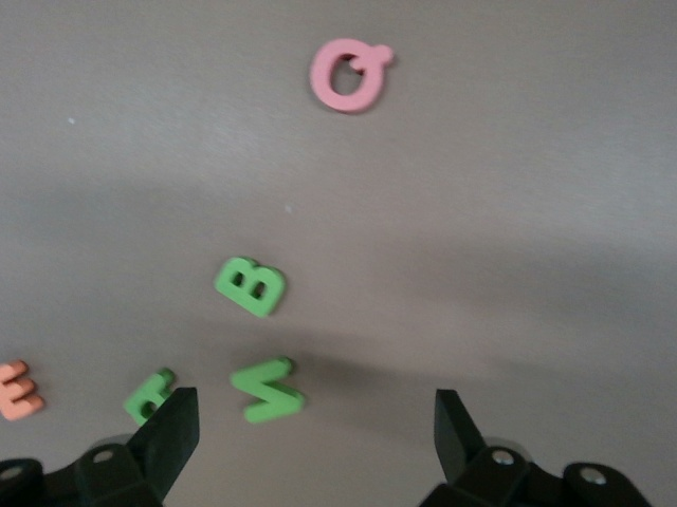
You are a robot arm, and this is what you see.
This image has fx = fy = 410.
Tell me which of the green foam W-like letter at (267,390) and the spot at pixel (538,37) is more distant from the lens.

green foam W-like letter at (267,390)

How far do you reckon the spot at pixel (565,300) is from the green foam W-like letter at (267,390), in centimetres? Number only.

15.9

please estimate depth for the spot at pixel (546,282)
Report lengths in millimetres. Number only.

202

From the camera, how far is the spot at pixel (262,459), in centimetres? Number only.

23.3

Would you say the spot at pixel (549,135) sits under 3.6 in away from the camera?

No.

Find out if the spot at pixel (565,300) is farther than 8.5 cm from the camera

Yes.

